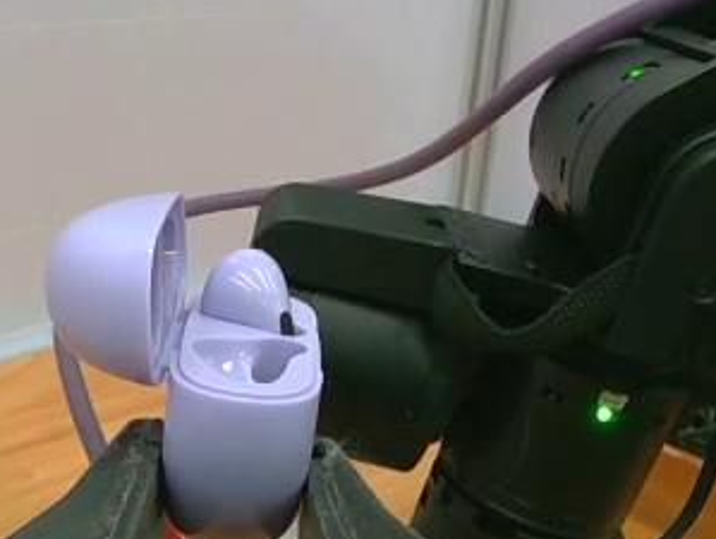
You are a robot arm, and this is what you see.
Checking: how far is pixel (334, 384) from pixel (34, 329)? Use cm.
It's about 53.9 centimeters.
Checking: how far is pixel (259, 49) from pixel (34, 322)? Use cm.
It's about 29.7 centimeters.
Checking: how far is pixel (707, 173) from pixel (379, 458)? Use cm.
It's about 10.8 centimeters.
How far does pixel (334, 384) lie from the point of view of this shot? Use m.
Its depth is about 0.241 meters.
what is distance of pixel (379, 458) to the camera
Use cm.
Roughly 25.4 centimeters.
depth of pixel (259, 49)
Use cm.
80.2 centimeters or so.
